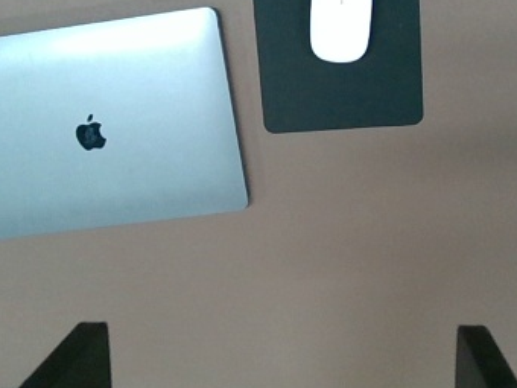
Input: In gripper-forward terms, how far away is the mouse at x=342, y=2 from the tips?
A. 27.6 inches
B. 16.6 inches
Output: B.
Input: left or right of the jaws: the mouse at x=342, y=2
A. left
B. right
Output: B.
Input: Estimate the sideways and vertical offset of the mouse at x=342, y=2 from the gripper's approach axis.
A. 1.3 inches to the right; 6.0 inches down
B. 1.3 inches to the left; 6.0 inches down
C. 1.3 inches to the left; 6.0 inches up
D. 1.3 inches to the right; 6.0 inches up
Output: D.
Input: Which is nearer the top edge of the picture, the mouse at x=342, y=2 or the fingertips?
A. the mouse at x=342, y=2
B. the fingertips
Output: A.
